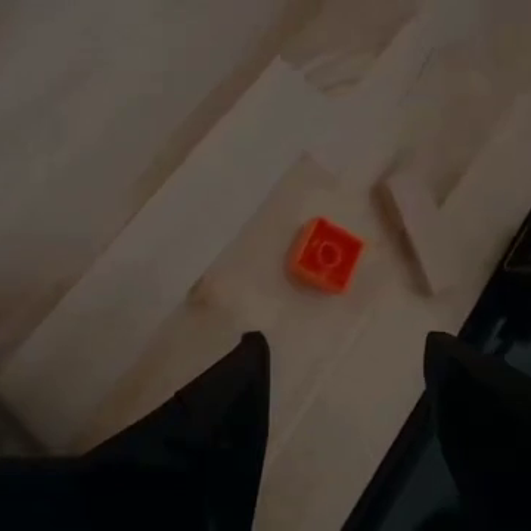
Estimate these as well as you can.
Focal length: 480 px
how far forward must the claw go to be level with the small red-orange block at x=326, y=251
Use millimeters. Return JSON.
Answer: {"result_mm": 152}
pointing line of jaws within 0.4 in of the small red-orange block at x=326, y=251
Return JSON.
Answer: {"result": false}
